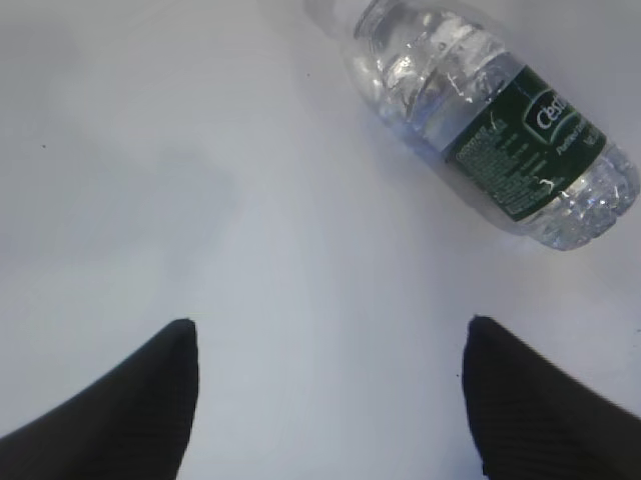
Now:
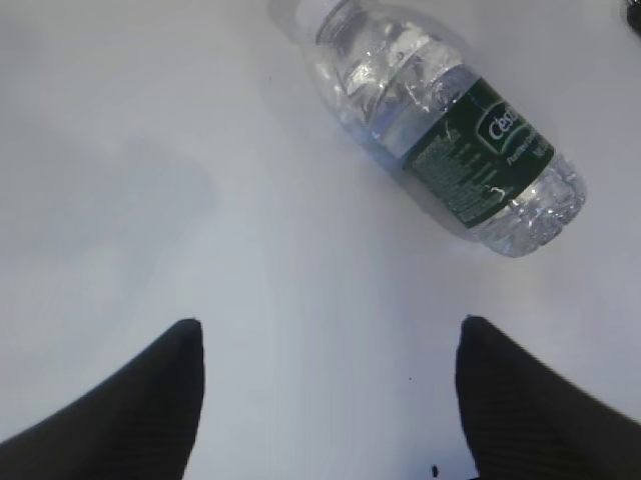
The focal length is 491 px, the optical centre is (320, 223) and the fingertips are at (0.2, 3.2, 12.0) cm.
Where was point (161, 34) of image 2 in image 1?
[201, 35]
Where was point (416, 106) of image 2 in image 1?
[458, 97]
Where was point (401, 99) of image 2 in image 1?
[442, 91]
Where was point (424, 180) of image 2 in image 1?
[468, 173]
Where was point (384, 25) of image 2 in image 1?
[423, 16]
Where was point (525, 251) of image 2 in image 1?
[576, 244]
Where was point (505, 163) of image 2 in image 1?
[554, 153]
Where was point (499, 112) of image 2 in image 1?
[546, 100]
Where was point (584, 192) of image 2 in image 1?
[638, 182]
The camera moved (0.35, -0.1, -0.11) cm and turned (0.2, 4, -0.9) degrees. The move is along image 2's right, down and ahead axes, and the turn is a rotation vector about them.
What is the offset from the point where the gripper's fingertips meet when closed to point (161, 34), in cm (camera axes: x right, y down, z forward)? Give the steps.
Match in image 1: (201, 35)
Lens distortion: small
Without the rotation = (201, 35) rotated by (-0.2, -4, 0.9) degrees = (167, 31)
Parallax in x = 167 − 161 = 6 px, too small to triangulate
Estimated depth ≈ 28.8 cm
Right of the camera ≈ -9.2 cm
Down from the camera ≈ -11.0 cm
Offset = (right, down, depth) − fingertips = (-9.2, -11.0, 28.8) − (0.2, 3.2, 12.0) = (-9.4, -14.2, 16.8) cm
If I closed now, would that point be between the fingertips? no
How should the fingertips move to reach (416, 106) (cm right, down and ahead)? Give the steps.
Match in image 1: (458, 97)
Lens distortion: small
Without the rotation = (458, 97) rotated by (-0.2, -4, 0.9) degrees = (423, 103)
Parallax in x = 423 − 416 = 7 px, too small to triangulate
Estimated depth ≈ 24.5 cm
Right of the camera = (x − centre x) × depth / focal length = (416 − 320) × 24.5 / 491 = 4.8 cm
Down from the camera = (y − centre y) × depth / focal length = (106 − 223) × 24.5 / 491 = -5.8 cm
Offset = (right, down, depth) − fingertips = (4.8, -5.8, 24.5) − (0.2, 3.2, 12.0) = (4.6, -9.0, 12.5) cm
If I closed now, would that point be between the fingertips? no
